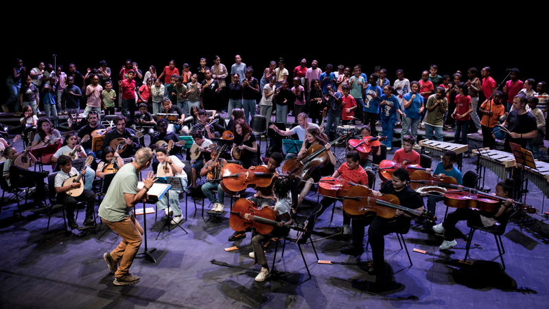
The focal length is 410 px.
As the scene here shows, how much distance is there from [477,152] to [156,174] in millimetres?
5553

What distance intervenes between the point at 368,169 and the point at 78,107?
9794 mm

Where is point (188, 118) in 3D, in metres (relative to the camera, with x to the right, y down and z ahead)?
(-2.24, -0.94, 10.72)

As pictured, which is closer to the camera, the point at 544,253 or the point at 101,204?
the point at 101,204

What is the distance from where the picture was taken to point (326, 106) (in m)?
11.6

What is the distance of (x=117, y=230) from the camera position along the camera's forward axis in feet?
15.6

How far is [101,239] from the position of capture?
6.01 m

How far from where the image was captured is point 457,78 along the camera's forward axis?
1047cm

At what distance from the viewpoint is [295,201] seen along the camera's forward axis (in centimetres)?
600

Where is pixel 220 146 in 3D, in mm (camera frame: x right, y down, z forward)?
(-977, -143, 7473)

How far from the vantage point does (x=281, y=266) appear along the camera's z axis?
210 inches

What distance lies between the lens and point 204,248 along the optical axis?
5.84 metres

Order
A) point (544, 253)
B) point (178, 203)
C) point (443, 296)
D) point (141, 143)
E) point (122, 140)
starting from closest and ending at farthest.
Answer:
point (443, 296) < point (544, 253) < point (178, 203) < point (122, 140) < point (141, 143)

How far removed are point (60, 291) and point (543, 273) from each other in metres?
5.81

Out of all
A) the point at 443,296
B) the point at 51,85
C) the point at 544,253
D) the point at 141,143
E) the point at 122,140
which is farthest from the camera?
the point at 51,85

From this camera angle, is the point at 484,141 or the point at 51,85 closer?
the point at 484,141

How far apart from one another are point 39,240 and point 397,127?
9.68 m

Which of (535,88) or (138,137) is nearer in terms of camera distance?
(138,137)

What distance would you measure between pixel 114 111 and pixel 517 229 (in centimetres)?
1173

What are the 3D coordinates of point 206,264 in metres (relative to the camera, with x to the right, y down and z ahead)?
(-0.88, 1.43, 5.39)

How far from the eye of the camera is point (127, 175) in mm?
4652

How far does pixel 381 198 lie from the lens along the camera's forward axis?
16.3 ft

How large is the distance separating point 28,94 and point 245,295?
1074 centimetres
